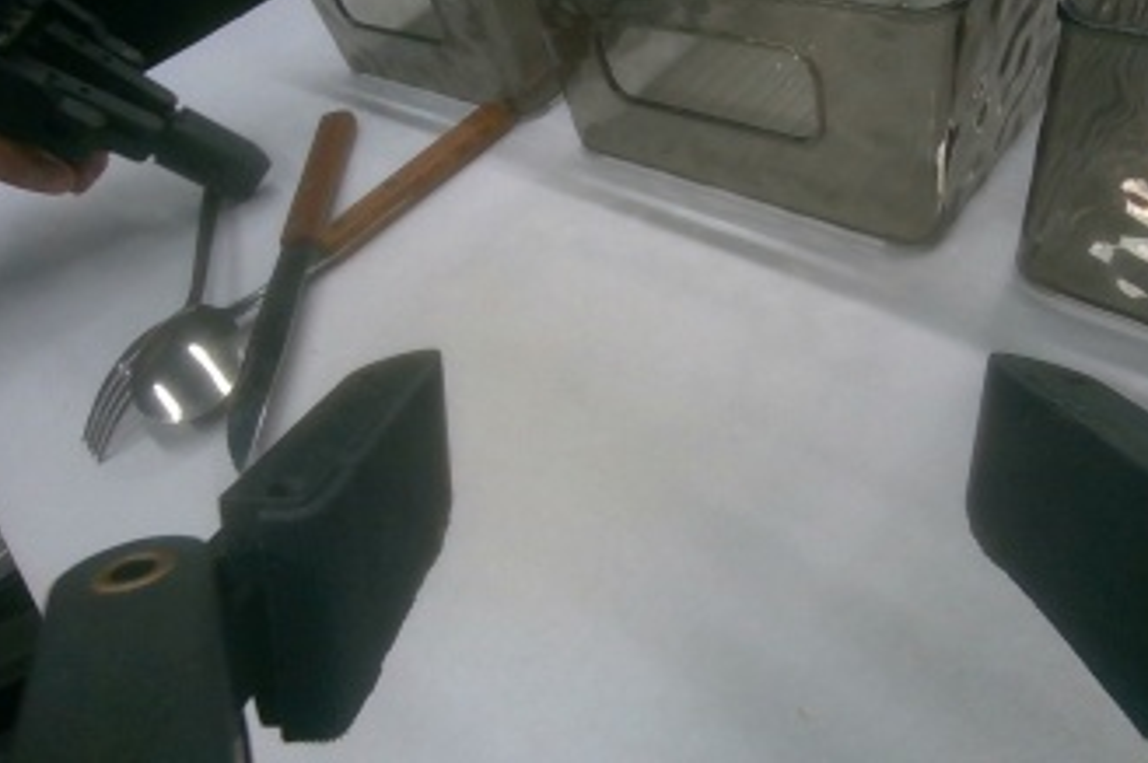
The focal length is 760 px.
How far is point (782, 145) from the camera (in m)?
0.231
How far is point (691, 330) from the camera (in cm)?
23.1
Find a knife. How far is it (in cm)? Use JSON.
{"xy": [302, 236], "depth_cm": 29.4}
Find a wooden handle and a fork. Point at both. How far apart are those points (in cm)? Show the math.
Wooden handle: at (488, 124), depth ≈ 32.2 cm
Fork: at (113, 400), depth ≈ 25.7 cm
Offset across the image ≈ 16.0 cm
Depth offset = 32.2 − 25.7 = 6.5 cm
Total distance = √(offset across the image² + depth offset²) = √(16.0² + 6.5²) = 17.3 cm
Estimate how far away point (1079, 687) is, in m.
0.148
